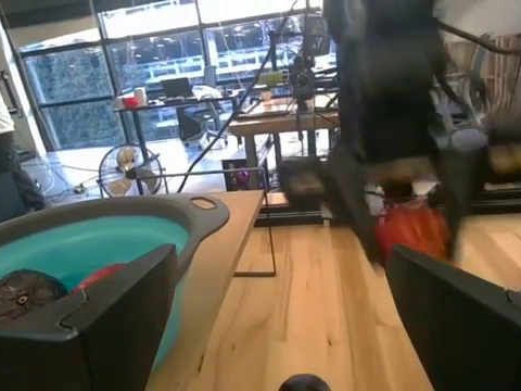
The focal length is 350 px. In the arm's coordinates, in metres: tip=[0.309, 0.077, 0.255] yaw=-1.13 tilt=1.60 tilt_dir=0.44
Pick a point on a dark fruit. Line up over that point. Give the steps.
Dark fruit: pixel (15, 300)
Going straight down, the gripper lands: below the picture
Error right in the picture ≈ -0.185 m
Error up in the picture ≈ 0.104 m
Picture right, in the arm's axes = (cos(yaw), sin(yaw)) = (cos(-1.13), sin(-1.13)) = (0.427, -0.904)
Picture up, in the arm's axes = (-sin(yaw), cos(yaw)) = (0.904, 0.427)
Move = error right * picture right + error up * picture up = -0.185 * (0.427, -0.904) + 0.104 * (0.904, 0.427) = (0.015, 0.212) m
New position = tip + move = (0.309, 0.077) + (0.015, 0.212) = (0.324, 0.289) m
Length of the move = sqrt(0.015^2 + 0.212^2) = 0.213 m
Lined up already (within 0.02 m)? 0.213 >= 0.02, so no
